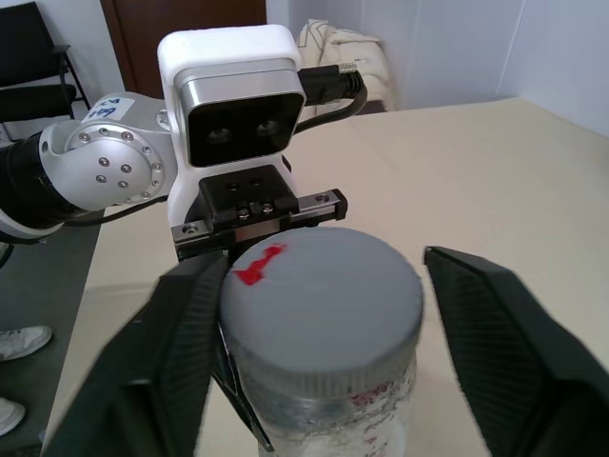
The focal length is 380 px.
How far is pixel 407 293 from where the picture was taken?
0.280 feet

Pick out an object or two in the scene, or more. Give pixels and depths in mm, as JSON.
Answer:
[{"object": "lid", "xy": [318, 287], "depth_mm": 88}]

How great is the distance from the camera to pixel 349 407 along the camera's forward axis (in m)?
0.079

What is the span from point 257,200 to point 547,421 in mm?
115

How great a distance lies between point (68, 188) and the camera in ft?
0.728

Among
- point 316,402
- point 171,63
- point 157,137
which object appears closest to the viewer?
point 316,402

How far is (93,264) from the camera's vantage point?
1.255 feet

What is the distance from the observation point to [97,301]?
1.129 ft

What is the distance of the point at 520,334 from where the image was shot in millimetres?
64

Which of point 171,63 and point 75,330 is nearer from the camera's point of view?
point 171,63

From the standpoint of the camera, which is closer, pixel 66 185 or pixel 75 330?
pixel 66 185

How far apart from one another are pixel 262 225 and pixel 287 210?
0.47 inches

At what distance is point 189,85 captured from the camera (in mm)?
115

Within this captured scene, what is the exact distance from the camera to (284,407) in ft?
0.268

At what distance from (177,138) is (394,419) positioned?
120mm

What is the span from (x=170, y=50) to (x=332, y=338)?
9.9cm

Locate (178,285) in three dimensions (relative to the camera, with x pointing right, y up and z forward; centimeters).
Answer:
(-2.5, -1.2, 7.8)

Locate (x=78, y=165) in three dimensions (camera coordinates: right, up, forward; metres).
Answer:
(-0.125, 0.036, 0.213)
